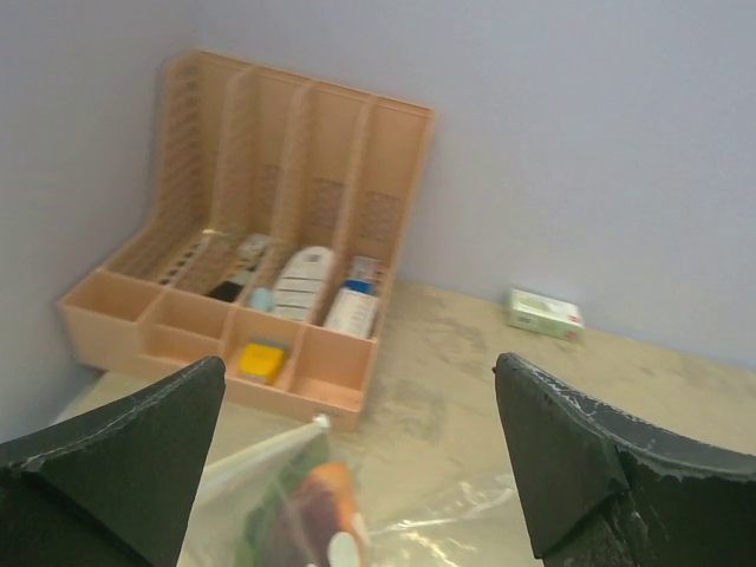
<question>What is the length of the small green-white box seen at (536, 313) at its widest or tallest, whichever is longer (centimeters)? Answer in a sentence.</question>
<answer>Tip to tip, the small green-white box seen at (536, 313) measures about 12 cm.</answer>
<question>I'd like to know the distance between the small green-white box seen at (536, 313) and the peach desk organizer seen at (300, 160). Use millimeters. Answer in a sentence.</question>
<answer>The real-world distance between the small green-white box seen at (536, 313) and the peach desk organizer seen at (300, 160) is approximately 417 mm.</answer>
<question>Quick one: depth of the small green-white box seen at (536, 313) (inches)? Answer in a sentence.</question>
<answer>The small green-white box seen at (536, 313) appears at a camera distance of 28 in.</answer>
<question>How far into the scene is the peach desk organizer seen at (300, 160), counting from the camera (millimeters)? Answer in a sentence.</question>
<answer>Measured from the camera, the peach desk organizer seen at (300, 160) is 634 mm away.</answer>
